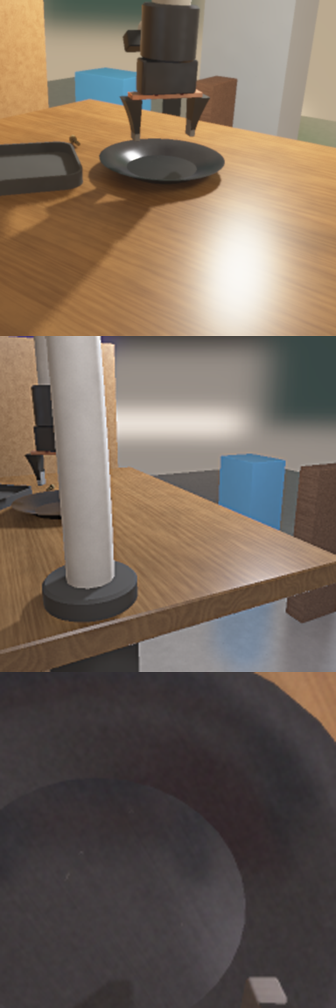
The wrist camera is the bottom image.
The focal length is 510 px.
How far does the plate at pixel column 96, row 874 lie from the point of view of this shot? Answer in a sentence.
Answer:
It's roughly 15.3 centimetres from the lens.
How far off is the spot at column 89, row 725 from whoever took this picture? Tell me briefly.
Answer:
13.0 centimetres or so.
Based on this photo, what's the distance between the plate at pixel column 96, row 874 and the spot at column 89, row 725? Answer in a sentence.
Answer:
They're about 4.5 centimetres apart.
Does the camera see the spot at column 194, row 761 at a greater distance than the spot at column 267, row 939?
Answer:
no
